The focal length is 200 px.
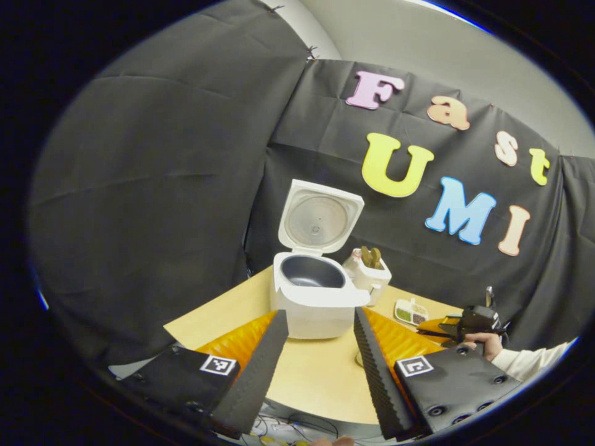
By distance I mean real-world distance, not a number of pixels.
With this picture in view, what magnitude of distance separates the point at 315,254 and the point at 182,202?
59.4 centimetres

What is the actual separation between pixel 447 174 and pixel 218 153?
43.46 inches

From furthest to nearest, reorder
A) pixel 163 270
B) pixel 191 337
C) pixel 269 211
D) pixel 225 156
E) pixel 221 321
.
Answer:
pixel 269 211
pixel 225 156
pixel 163 270
pixel 221 321
pixel 191 337

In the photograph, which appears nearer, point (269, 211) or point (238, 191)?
point (238, 191)

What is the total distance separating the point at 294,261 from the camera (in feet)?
2.162

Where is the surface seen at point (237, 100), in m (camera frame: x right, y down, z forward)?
(-0.304, -0.646, 0.722)

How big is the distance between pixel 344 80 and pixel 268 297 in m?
1.341

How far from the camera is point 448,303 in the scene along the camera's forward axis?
0.822 m

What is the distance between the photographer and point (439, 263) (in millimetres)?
830

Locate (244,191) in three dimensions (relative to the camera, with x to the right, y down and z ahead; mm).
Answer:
(-285, -188, 1018)

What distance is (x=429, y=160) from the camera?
0.777m

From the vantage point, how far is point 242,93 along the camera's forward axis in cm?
72.4

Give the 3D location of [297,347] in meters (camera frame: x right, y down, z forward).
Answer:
(-0.012, 0.401, 0.457)

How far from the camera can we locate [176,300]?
0.786 m

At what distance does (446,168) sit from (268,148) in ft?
3.216

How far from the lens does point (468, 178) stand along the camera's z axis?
695mm

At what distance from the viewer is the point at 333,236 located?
0.693m

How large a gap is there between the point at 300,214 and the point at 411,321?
66.5 centimetres

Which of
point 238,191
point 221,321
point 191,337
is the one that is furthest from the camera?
point 238,191

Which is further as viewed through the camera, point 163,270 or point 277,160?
point 277,160

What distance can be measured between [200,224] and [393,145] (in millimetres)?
1032

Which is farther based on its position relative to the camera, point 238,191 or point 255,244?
point 255,244

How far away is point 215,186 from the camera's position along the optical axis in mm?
851
